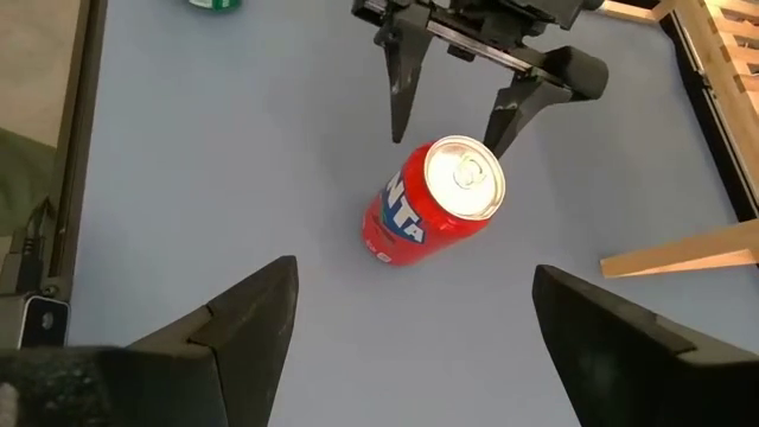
> Would a coin placed midway between the wooden leg near (724, 248) and the can near (435, 203) be on the right of the can near (435, 203) in the photo?
A. no
B. yes
B.
> With x increasing rightward in the image, would sorting the list [the wooden leg near (724, 248), the can near (435, 203)] by descending x leave it unchanged?
A. no
B. yes
B.
